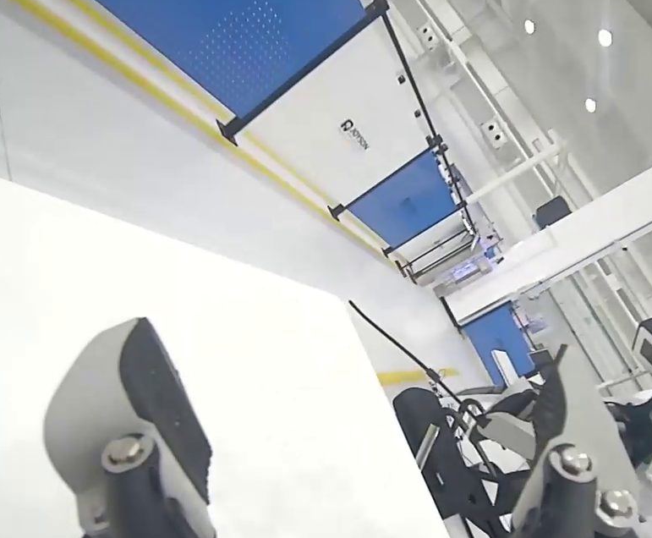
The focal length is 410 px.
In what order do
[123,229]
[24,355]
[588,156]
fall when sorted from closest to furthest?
[24,355], [123,229], [588,156]

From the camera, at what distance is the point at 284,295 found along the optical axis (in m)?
0.686

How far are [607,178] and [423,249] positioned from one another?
262.4 cm

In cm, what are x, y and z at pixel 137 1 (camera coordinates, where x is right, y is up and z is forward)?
(-79.3, 111.8, 187.3)

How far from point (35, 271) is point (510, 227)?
5939 mm

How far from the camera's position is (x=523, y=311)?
5907 mm

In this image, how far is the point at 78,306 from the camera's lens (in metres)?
0.346

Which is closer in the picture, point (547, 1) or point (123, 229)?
point (123, 229)

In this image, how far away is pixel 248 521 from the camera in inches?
13.91

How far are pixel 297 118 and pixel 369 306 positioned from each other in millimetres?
1499

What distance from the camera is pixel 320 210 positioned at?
358.8 cm

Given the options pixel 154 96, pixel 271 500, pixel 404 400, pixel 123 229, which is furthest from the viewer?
pixel 154 96

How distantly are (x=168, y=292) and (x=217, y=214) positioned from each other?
65.32 inches

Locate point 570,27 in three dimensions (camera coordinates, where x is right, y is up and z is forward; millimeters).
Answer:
(2780, 2777, 4687)

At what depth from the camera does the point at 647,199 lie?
3.910 m

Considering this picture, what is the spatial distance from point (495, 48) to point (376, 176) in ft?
10.705

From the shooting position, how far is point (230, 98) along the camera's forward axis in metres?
2.452

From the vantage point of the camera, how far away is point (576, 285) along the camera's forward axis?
18.748 ft

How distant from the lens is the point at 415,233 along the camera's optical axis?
15.174 feet

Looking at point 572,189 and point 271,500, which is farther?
point 572,189

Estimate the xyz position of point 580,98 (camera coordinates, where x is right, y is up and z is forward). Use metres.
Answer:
(3.145, 2.128, 5.020)

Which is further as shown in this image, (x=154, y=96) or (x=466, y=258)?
(x=466, y=258)

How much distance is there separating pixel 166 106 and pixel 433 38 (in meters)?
4.261
